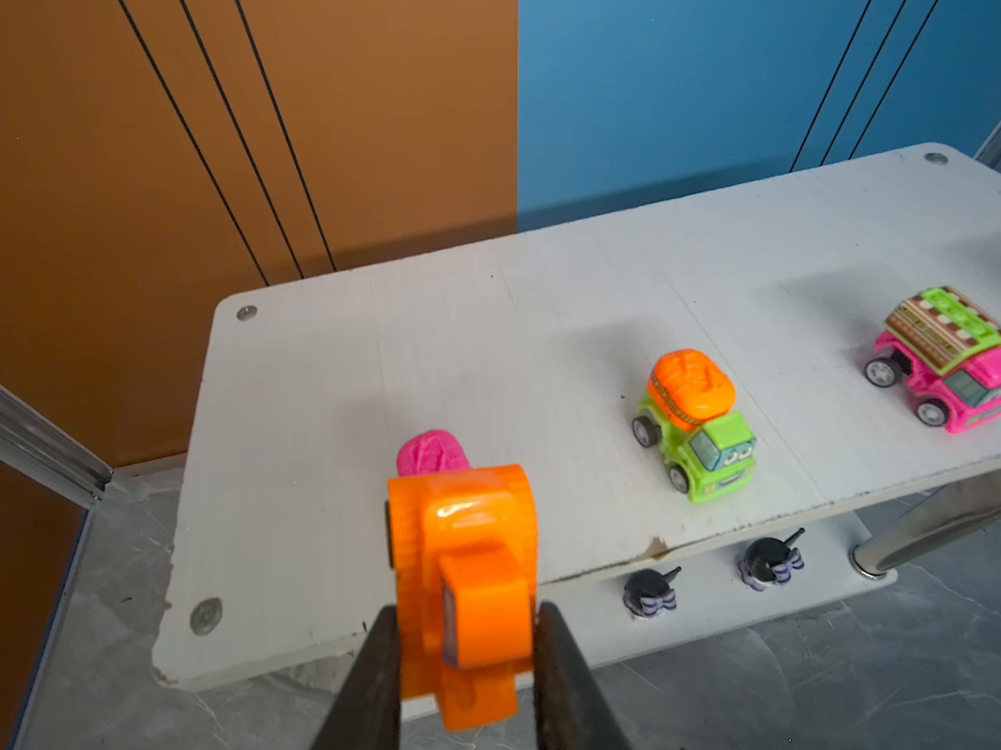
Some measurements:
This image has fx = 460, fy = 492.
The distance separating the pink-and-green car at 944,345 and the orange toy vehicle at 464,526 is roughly 22 centimetres.
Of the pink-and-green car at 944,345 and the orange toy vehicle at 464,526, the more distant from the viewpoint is the pink-and-green car.
